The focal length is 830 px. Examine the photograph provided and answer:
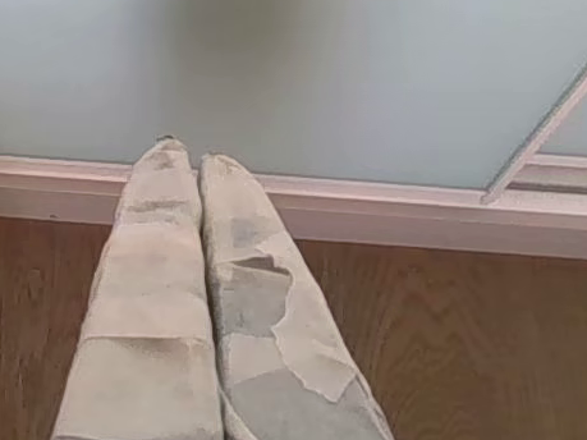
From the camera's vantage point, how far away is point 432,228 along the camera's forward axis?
800 millimetres

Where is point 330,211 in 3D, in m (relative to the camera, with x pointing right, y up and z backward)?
(0.029, 0.008, -0.771)

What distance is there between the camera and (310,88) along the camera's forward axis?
60.7cm

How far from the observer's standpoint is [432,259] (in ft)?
2.730

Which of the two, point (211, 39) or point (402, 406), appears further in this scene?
point (402, 406)

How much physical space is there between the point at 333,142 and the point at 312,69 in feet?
0.318

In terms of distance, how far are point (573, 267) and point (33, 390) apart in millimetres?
530

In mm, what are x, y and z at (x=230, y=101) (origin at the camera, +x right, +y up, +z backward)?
(-49, 89, -624)

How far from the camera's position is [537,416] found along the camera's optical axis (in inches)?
31.53

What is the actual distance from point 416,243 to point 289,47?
1.045ft

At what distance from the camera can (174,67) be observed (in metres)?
0.581

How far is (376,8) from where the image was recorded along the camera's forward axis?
53.5 cm

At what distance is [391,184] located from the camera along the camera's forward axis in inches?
29.34

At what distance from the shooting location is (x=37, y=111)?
62.4cm

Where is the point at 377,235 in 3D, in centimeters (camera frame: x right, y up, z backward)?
(7.4, -1.5, -81.1)

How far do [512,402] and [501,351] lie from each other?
1.85 inches

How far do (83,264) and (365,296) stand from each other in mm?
265

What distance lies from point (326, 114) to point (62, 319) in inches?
11.72

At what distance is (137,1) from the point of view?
519mm
